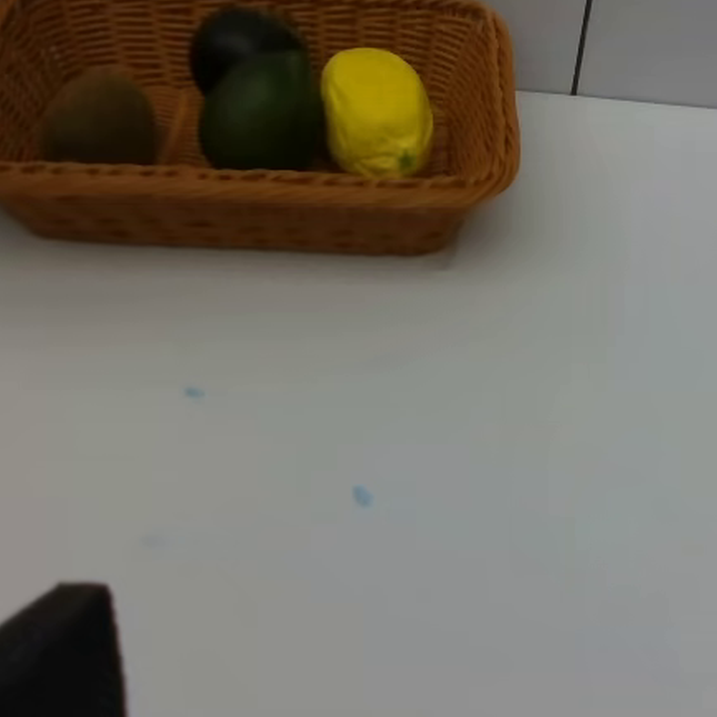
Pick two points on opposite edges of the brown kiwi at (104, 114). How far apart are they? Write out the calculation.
Real size ≈ 5.7 cm
Endpoints: (45, 113), (154, 116)
Size in pixels = √((154 − 45)² + (116 − 113)²) = 109 px
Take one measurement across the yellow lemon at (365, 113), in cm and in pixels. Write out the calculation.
Real size ≈ 5.8 cm
Endpoints: (328, 119), (430, 105)
Size in pixels = √((430 − 328)² + (119 − 105)²) = 103 px
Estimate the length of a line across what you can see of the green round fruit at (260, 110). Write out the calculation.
Real size ≈ 6.3 cm
Endpoints: (202, 110), (321, 110)
Size in pixels = 321 − 202 = 119 px
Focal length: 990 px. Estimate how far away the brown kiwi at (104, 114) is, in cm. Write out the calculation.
Distance from the camera = focal length × real size ÷ size in pixels = 990 × 5.7 ÷ 109 = 51.8 cm
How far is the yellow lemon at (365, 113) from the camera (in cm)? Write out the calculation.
Distance from the camera = focal length × real size ÷ size in pixels = 990 × 5.8 ÷ 103 = 55.7 cm
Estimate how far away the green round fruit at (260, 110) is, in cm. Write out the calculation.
Distance from the camera = focal length × real size ÷ size in pixels = 990 × 6.3 ÷ 119 = 52.4 cm
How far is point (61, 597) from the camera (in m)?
0.111
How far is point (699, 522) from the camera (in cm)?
45.5
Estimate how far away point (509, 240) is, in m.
0.584
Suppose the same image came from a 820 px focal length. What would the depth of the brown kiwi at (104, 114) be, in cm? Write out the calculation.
Distance from the camera = focal length × real size ÷ size in pixels = 820 × 5.7 ÷ 109 = 42.9 cm
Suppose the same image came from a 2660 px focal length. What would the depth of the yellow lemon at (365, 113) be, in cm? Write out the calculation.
Distance from the camera = focal length × real size ÷ size in pixels = 2660 × 5.8 ÷ 103 = 149.8 cm
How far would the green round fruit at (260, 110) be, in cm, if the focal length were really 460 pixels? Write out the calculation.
Distance from the camera = focal length × real size ÷ size in pixels = 460 × 6.3 ÷ 119 = 24.4 cm
